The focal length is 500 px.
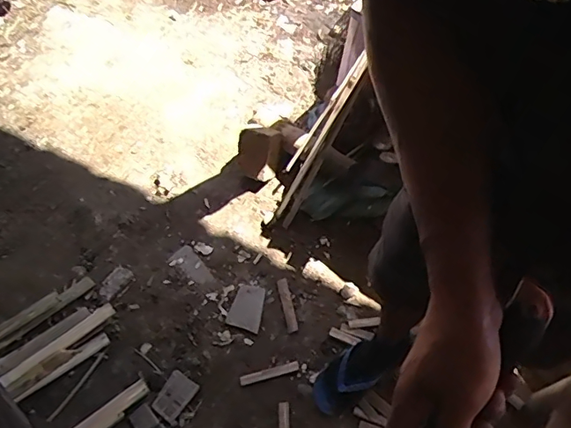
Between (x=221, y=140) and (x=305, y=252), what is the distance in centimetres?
50.0

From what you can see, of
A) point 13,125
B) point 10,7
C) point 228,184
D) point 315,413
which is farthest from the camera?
point 10,7

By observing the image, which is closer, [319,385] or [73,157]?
[319,385]

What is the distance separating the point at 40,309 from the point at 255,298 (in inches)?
21.62

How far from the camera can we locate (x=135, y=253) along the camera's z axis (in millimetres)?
1428

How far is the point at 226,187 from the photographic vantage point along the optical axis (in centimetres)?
151.4

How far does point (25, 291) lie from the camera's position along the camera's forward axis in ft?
4.38

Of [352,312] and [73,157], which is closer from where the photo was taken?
[352,312]

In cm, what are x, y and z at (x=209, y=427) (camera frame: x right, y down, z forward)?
(-17.7, 49.6, 115.6)

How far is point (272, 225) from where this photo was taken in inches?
56.04

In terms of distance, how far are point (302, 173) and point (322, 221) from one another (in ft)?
0.47

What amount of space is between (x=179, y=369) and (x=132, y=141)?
0.77m

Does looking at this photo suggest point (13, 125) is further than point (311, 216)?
Yes

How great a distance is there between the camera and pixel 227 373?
1.22m

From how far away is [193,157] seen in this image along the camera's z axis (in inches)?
62.92

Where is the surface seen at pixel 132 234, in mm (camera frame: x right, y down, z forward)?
(-449, 61, 1462)

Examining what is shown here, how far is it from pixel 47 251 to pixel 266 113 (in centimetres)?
80.4

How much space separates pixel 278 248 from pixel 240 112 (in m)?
0.55

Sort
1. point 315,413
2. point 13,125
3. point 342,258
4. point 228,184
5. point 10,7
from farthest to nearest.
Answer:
point 10,7
point 13,125
point 228,184
point 342,258
point 315,413

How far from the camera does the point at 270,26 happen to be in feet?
6.56

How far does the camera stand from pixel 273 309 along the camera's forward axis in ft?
4.24

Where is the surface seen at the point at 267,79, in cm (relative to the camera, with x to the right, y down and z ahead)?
(-6.5, -48.6, 180.0)

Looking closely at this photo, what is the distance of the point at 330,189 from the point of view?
54.65 inches
